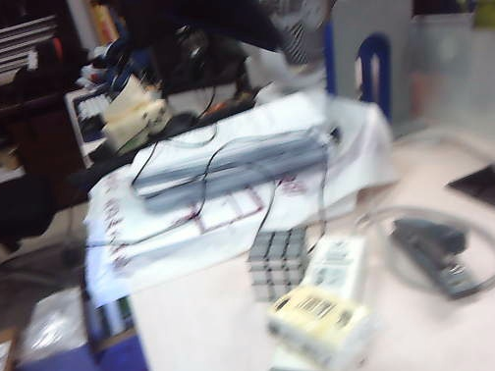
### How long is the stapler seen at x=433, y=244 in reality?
0.103 meters

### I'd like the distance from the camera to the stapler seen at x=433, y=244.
0.453 meters

